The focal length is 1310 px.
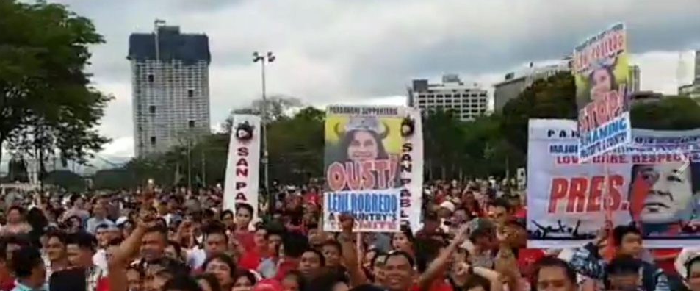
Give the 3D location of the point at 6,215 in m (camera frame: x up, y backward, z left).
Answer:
(-0.74, -13.89, 3.63)

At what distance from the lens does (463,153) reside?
7369cm

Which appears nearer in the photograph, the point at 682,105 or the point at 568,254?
the point at 568,254

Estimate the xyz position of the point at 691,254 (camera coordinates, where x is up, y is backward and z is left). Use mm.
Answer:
(-663, -7982, -2075)

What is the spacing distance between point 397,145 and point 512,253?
359 centimetres

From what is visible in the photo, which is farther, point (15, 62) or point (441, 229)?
point (15, 62)

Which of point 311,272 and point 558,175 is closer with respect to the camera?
point 311,272

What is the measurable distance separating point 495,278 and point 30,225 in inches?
256

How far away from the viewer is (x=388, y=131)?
37.4 feet

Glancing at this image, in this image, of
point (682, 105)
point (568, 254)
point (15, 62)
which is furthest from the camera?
point (682, 105)

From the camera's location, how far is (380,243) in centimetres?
1052

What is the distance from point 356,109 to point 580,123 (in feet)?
10.8

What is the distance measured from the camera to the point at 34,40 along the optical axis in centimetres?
4237

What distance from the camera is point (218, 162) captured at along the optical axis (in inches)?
2635

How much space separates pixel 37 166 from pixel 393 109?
37.1 metres

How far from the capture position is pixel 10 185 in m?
42.1

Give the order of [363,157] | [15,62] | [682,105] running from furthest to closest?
1. [682,105]
2. [15,62]
3. [363,157]

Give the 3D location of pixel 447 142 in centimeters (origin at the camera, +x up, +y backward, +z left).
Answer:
(18, -6975, -519)

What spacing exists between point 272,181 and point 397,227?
4553cm

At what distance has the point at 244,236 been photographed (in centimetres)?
1084

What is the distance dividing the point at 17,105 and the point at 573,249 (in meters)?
36.1

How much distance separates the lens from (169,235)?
34.7ft

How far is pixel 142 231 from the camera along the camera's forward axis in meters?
6.64
